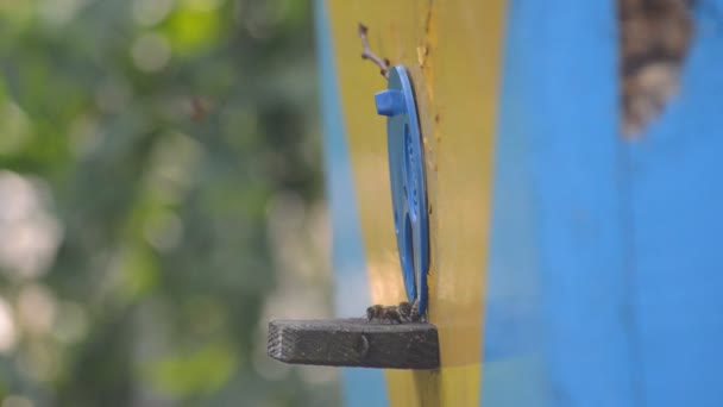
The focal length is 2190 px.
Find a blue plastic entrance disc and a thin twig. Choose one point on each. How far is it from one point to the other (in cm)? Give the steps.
Blue plastic entrance disc: pixel (406, 180), depth ≈ 108.8 cm
Thin twig: pixel (370, 54), depth ≈ 115.8 cm
Offset across the image ≈ 7.0 cm
Depth offset = 115.8 - 108.8 = 7.0 cm
Distance = sqrt(offset across the image^2 + depth offset^2) = sqrt(7.0^2 + 7.0^2) = 9.9 cm
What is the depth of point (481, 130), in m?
0.930
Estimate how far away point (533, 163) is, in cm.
86.1
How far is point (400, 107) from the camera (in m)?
1.074
